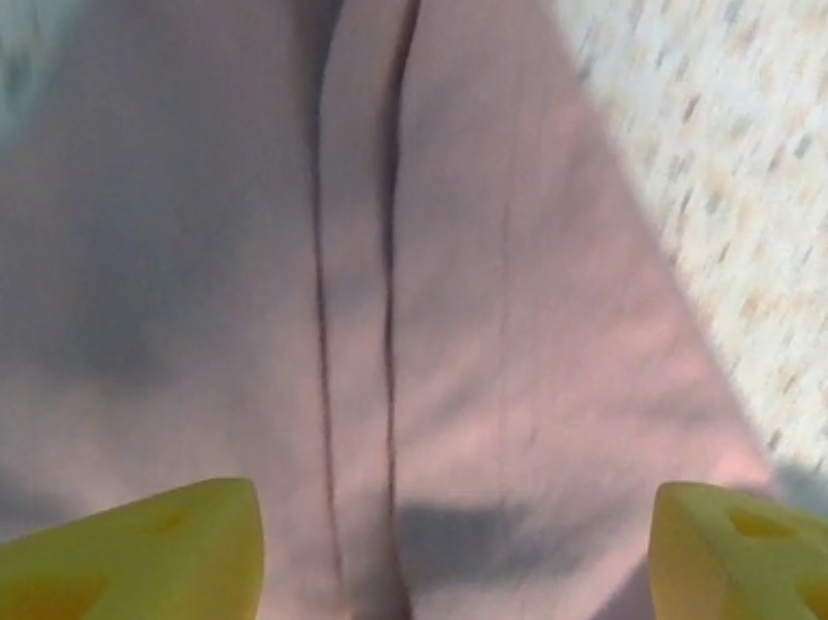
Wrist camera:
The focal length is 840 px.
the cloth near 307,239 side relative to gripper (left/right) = left
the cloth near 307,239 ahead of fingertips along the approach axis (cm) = 5
